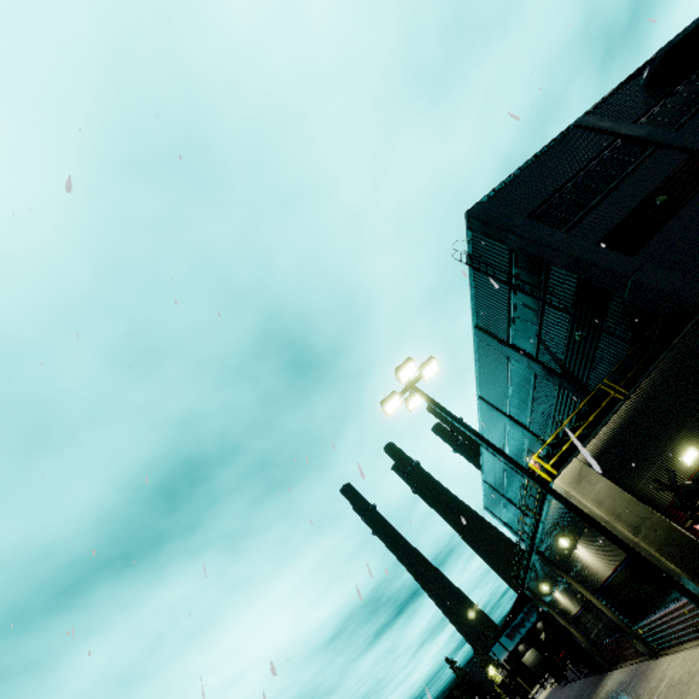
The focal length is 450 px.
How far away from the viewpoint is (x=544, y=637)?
73.5 metres

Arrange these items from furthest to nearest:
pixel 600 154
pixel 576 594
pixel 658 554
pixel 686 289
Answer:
pixel 600 154, pixel 576 594, pixel 686 289, pixel 658 554

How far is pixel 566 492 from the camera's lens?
12.7 meters

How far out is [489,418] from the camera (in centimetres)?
3432

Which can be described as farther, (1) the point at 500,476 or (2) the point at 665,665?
(1) the point at 500,476

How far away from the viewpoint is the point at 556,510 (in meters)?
14.7

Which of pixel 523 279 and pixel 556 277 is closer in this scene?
pixel 556 277

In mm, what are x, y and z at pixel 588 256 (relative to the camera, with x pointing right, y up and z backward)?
(9296, 3540, -17438)

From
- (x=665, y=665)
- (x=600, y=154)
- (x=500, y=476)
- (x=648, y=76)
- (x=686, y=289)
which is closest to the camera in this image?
(x=665, y=665)

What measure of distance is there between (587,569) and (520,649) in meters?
77.0

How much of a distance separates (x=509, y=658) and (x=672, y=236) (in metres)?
83.0

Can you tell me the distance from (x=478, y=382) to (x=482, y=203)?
46.8ft

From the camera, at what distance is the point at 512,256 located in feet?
67.9

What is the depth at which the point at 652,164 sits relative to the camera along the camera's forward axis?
65.5 ft

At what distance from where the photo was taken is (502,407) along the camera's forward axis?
103 ft

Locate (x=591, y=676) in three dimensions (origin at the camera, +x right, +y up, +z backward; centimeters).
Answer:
(1466, -1960, -2629)

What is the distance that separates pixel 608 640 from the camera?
19963 mm

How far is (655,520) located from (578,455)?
2432 mm

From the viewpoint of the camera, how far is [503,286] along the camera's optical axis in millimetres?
22571

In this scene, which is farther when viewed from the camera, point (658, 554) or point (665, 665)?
point (665, 665)

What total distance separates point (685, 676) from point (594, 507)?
4489 mm

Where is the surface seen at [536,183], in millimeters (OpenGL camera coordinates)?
(8771, 7605, -21156)

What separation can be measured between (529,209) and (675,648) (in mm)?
17149
